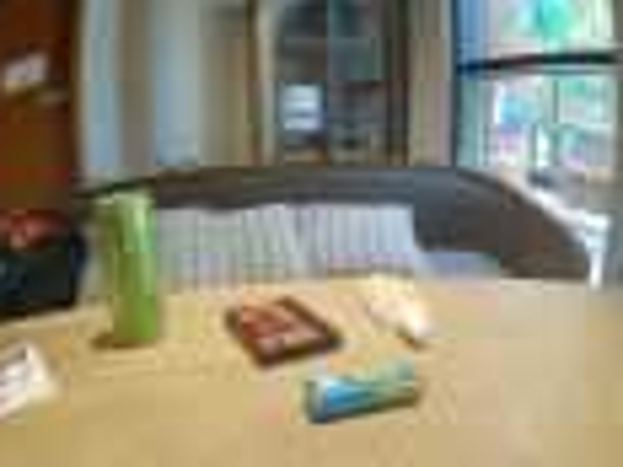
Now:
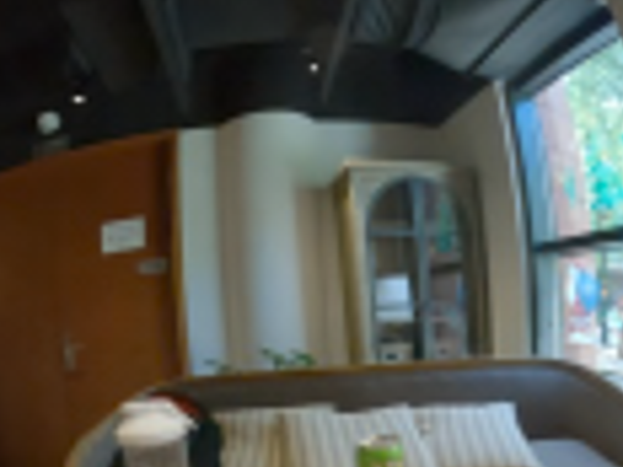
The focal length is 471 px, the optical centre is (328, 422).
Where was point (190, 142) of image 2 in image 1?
out of view
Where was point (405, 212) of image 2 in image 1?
[320, 26]
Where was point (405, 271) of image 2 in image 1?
[316, 82]
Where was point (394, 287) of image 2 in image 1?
[302, 96]
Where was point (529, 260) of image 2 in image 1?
[454, 77]
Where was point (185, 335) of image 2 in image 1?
[81, 159]
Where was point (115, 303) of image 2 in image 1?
[13, 139]
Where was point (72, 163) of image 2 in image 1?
out of view
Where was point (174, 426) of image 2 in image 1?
out of view
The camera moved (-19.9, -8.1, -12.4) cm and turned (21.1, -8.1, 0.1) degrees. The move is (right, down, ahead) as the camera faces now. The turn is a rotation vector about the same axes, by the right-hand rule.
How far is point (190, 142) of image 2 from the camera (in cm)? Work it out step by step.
In image 1: out of view, so can't triangulate
Depth by eye ≈ 274.4 cm
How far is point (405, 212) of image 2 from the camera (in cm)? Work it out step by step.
In image 1: (320, 26)
Lens distortion: too large to triangulate
Depth by eye ≈ 270.9 cm
